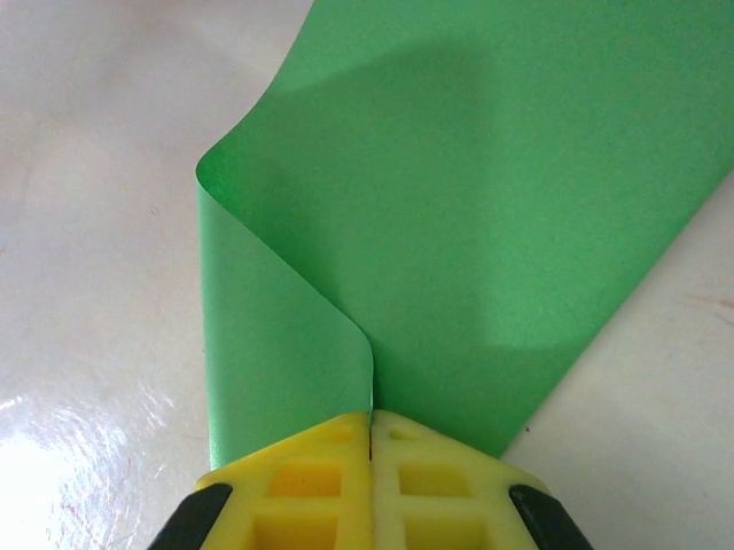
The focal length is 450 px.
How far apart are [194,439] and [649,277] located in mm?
116

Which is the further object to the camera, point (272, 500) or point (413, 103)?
point (413, 103)

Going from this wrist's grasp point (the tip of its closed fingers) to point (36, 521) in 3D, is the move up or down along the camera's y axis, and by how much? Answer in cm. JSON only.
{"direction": "down", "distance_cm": 5.4}

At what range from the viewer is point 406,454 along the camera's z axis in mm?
73

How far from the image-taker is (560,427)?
7.9 cm

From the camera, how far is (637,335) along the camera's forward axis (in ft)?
0.24

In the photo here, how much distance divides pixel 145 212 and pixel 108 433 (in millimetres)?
72

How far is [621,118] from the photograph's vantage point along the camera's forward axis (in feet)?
0.26

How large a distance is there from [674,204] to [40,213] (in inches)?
8.05

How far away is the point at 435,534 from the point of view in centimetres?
6.0

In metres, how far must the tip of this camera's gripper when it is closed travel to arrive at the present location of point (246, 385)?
0.04

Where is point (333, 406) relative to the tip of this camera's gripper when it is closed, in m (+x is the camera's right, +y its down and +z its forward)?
(-0.008, -0.005, 0.006)

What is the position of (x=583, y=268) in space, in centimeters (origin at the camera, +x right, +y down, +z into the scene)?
(3.9, -0.1, 7.9)

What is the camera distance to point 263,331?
0.11 metres

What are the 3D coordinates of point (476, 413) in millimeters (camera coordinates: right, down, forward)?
(22, 27, 87)

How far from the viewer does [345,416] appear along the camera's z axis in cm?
8.7

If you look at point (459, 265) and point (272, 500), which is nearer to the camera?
point (272, 500)

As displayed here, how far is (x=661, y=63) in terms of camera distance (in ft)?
0.25

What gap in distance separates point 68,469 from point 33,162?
120 millimetres

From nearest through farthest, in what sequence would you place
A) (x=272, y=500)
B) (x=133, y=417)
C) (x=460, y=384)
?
1. (x=272, y=500)
2. (x=460, y=384)
3. (x=133, y=417)

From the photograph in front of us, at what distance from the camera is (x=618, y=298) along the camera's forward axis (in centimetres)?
7.6

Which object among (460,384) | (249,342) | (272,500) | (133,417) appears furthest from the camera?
(133,417)

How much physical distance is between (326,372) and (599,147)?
0.07m

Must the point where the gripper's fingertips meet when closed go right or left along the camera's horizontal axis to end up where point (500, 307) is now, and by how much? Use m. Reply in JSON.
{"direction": "right", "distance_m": 0.025}

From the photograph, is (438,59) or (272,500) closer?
(272,500)

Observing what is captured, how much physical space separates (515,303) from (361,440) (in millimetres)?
38

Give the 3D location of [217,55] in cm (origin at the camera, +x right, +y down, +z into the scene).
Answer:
(-4.3, -6.4, 13.1)
